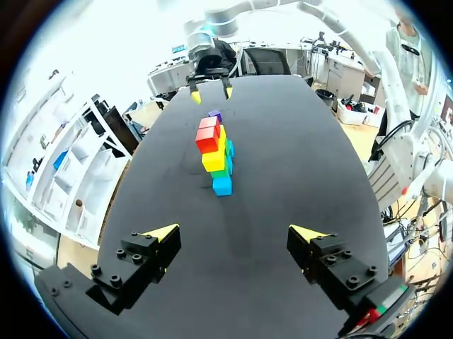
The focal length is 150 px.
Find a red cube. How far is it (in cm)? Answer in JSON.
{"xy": [207, 139], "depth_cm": 21.9}
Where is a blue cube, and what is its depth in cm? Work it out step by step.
Position in the image: (222, 185)
Edge pixels: (212, 186), (231, 186)
Size in the image = 231 − 212 = 19 px
Physical size ≈ 3.5 cm
Depth = focal length × physical size / size in the image = 150 × 3.5 / 19 = 27.6 cm
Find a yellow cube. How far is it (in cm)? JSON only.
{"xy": [213, 160], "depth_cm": 23.2}
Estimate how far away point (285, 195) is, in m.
0.269
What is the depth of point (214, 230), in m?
0.251
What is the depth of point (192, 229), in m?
0.258
